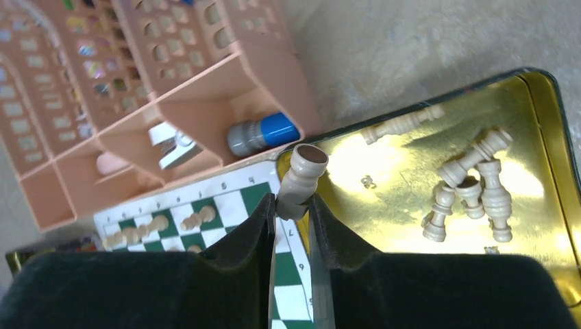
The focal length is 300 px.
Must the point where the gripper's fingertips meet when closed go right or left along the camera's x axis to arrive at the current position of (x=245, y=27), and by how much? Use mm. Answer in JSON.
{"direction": "left", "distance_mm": 31}

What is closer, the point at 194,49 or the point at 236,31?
the point at 236,31

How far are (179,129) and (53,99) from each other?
0.597 ft

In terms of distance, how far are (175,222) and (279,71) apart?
241 millimetres

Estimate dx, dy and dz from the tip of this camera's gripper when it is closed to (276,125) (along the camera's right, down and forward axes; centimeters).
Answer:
(-1.4, -5.1, 9.3)

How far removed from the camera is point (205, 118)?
0.252 meters

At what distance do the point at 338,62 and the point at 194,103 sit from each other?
122 mm

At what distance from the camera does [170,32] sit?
0.251m

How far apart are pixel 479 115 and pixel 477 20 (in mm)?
63

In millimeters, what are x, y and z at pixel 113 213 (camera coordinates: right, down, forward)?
(-254, 61, 410)

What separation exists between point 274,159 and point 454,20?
17.8 cm

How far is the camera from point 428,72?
0.704 feet

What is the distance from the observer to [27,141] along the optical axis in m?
0.338

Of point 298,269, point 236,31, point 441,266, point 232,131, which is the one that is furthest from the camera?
point 298,269

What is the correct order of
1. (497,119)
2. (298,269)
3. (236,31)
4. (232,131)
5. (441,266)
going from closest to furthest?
(441,266) < (236,31) < (497,119) < (232,131) < (298,269)

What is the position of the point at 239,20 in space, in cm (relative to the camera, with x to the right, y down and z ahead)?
(-3.5, -9.3, 18.4)

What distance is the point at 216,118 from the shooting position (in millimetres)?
263

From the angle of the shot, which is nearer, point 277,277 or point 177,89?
point 177,89

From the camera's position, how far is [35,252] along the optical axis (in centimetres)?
43.4

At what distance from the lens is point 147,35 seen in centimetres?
22.4

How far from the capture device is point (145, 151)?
0.281 m

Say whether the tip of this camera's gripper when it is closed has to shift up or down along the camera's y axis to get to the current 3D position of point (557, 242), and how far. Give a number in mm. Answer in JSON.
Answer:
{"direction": "down", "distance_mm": 34}

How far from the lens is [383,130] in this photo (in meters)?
0.220

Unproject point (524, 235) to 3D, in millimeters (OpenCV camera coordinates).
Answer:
(161, 46, 207)

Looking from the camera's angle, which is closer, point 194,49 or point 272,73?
point 272,73

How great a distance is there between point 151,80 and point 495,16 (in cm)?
23.8

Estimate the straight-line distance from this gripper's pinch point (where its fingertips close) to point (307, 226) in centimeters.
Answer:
13.6
